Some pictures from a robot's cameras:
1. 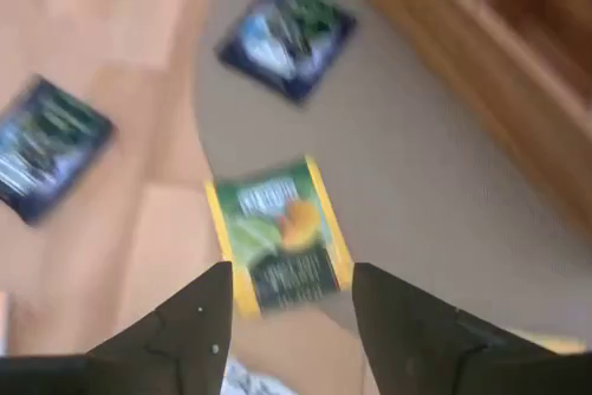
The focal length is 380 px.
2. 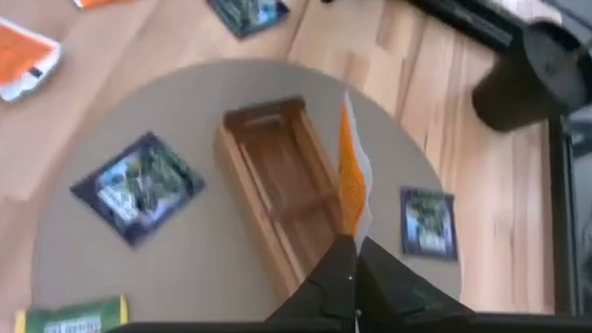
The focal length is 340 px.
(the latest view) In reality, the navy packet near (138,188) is 7.5cm wide.
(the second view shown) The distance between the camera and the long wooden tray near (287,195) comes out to 31.4cm.
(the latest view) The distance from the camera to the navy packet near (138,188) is 27.4cm.
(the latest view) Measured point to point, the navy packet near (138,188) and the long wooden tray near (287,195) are 12.2cm apart.
